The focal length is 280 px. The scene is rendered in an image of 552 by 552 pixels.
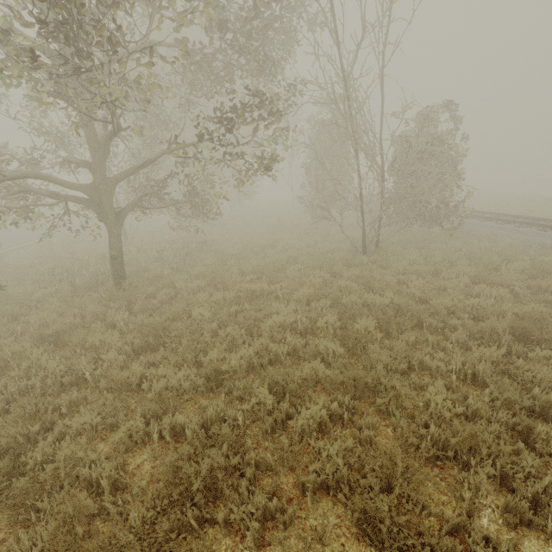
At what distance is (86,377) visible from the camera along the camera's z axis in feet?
15.5

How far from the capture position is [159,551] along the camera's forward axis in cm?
246

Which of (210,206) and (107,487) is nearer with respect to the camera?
(107,487)

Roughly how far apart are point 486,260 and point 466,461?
7885 millimetres

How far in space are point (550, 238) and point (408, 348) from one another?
36.6ft

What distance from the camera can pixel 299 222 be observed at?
60.0 feet

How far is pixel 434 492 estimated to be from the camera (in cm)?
311

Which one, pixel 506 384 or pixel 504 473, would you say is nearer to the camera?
pixel 504 473

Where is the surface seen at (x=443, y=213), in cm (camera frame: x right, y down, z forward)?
(754, -281, 1241)

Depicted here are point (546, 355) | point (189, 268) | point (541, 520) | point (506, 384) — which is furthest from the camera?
point (189, 268)

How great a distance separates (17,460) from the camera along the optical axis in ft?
11.2

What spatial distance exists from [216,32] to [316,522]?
40.2 feet

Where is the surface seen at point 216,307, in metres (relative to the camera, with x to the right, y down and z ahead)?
(-1.47, 0.78, 6.85)

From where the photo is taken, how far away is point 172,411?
4.11 m

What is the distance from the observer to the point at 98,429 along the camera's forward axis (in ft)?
12.8

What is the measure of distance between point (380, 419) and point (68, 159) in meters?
10.2

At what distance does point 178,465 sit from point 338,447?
1920mm

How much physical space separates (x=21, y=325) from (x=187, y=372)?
5650mm

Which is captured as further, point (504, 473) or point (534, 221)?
point (534, 221)

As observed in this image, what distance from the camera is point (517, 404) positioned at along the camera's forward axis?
3693 millimetres

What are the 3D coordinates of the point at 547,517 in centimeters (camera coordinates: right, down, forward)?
(272, 243, 277)

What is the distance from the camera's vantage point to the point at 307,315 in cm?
635

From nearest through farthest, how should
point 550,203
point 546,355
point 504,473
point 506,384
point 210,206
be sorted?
point 504,473 → point 506,384 → point 546,355 → point 210,206 → point 550,203
